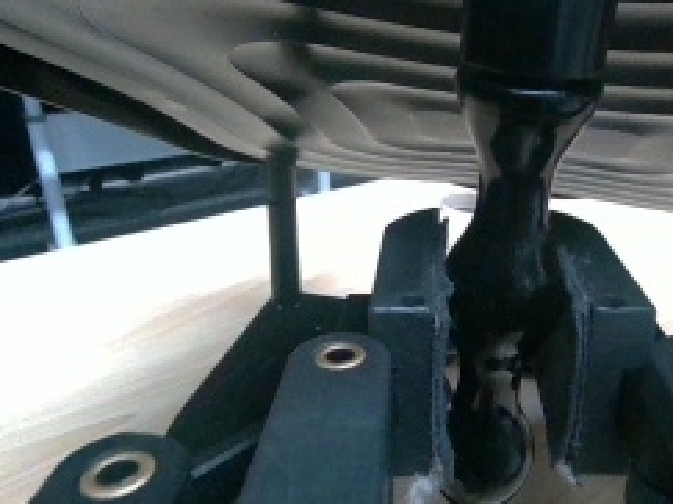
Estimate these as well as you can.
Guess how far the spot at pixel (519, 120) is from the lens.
It's 6.8 centimetres away.
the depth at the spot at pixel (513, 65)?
It's 6.5 centimetres away.
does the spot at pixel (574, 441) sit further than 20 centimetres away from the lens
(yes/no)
No.
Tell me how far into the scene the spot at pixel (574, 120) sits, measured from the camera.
The spot at pixel (574, 120) sits about 6.8 centimetres away.
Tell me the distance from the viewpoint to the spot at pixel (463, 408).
9.0 centimetres from the camera.
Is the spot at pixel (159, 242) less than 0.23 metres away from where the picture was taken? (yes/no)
No.
